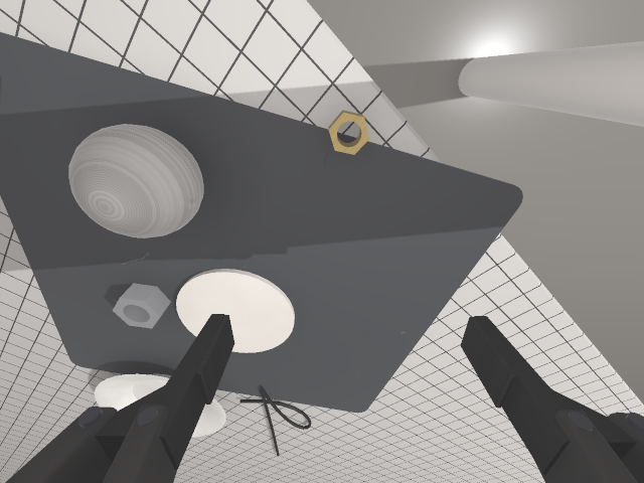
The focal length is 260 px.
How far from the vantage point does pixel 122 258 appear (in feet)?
0.658

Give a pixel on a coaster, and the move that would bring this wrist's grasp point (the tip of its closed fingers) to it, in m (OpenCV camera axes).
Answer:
[245, 304], offset (-0.075, 0.015, 0.108)

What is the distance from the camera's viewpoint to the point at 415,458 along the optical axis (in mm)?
394

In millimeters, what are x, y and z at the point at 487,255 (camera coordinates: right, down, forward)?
(121, 10, 192)

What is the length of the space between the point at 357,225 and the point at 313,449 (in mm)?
379

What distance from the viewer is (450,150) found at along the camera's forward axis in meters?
0.823

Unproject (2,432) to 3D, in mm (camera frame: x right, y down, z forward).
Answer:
(-466, 278, 384)

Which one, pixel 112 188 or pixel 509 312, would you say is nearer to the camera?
pixel 112 188

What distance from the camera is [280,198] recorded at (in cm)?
17.1

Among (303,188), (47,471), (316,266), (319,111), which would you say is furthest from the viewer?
(316,266)

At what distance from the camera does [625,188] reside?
34.38 inches

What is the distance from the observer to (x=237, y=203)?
0.569 ft

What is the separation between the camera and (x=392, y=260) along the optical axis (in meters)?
0.195

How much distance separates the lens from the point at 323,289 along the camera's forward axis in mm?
212

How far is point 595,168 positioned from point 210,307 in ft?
3.879

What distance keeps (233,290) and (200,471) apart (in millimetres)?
447

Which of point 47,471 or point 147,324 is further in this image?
point 147,324

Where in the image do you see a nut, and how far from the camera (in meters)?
(354, 144), 0.143 meters

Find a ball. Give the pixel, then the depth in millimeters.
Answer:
(136, 180), 113 millimeters

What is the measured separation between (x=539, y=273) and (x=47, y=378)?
1.428m
